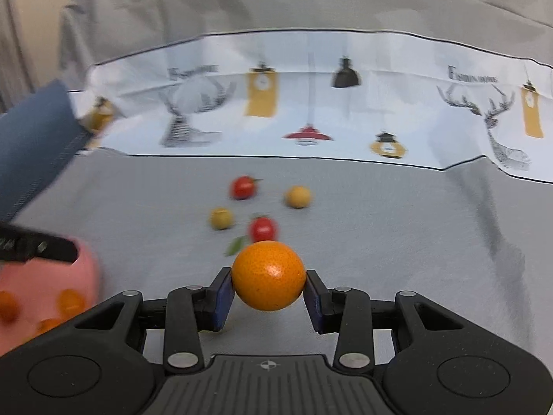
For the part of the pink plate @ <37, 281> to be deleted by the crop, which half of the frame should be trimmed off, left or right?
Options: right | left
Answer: left
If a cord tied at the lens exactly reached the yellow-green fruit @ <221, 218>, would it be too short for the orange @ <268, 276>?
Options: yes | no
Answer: no
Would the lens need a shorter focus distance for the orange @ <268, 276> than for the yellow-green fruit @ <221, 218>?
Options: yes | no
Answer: yes
